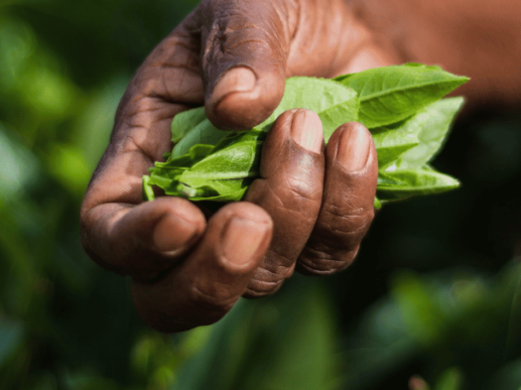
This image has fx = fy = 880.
**Question:** From end to end, how long is the bunch of tea leaves near (337,104)? Give it in centimetres. Return JSON.
**Answer:** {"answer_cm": 9.5}

**Question:** What's the grasp width for the bunch of tea leaves near (337,104)? Give it in centimetres. Return JSON.
**Answer:** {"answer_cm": 4.2}

**Question:** what depth is the bunch of tea leaves near (337,104) at
Give it in centimetres. Return JSON.
**Answer:** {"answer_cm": 26.6}

